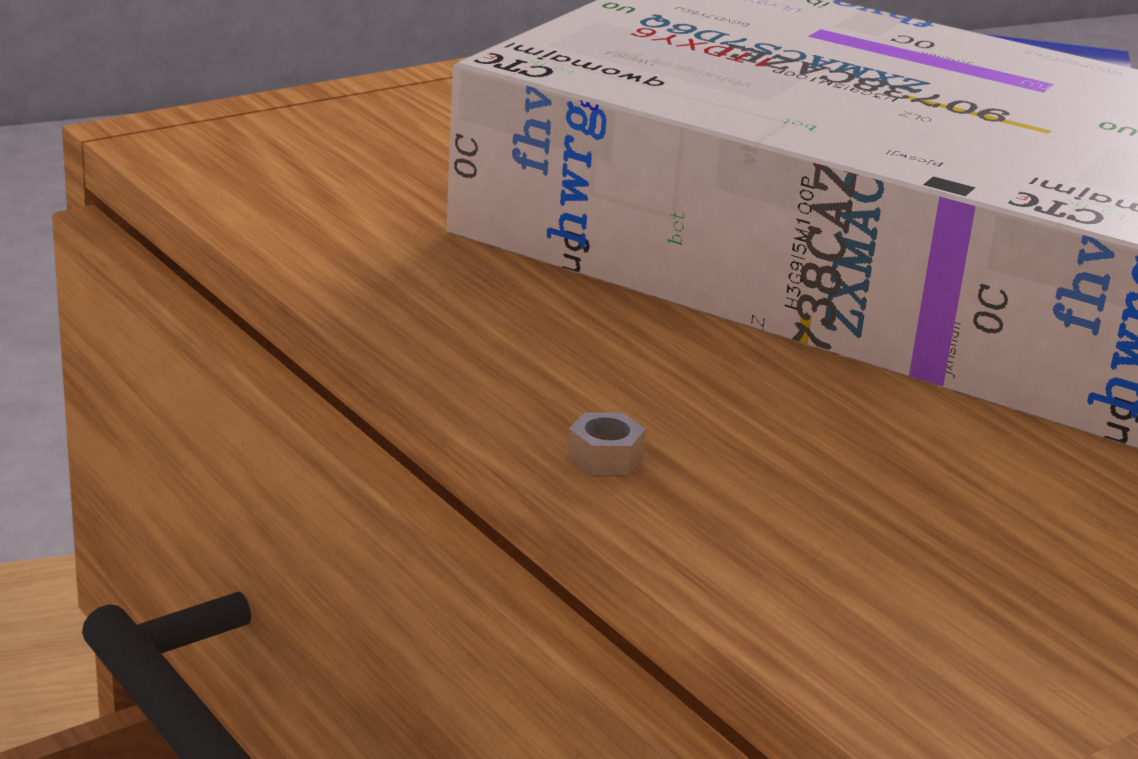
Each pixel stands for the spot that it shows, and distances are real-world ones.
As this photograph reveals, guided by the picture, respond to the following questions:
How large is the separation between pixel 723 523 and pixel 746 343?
0.243 ft

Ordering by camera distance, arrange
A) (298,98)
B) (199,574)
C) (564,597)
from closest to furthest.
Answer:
(199,574) → (298,98) → (564,597)

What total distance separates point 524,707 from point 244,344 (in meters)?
0.12

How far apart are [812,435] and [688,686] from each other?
7.5cm

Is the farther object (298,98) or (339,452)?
(298,98)

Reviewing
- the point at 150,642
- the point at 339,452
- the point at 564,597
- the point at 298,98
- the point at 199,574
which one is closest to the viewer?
the point at 339,452

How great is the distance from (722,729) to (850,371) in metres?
0.14

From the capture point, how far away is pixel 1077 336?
38.2 centimetres

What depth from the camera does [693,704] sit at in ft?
1.72

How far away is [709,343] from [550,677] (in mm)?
103

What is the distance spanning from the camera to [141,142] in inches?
19.48

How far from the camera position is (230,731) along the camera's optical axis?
47.2cm

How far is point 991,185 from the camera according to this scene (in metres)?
0.39

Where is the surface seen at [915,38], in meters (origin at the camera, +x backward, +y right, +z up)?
(-0.475, 0.086, 0.085)

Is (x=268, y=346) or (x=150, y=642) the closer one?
(x=150, y=642)

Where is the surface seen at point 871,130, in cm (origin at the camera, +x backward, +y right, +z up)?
(-41.5, 6.6, 5.4)

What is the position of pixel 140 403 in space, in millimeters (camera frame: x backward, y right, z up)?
(-469, -105, -6)

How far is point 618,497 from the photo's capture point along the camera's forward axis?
35.7cm

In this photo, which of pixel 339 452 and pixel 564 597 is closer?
pixel 339 452

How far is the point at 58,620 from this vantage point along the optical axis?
4.129ft

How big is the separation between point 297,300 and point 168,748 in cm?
21.1

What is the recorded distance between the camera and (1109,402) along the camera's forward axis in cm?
38.4

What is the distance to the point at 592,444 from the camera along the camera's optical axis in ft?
1.18
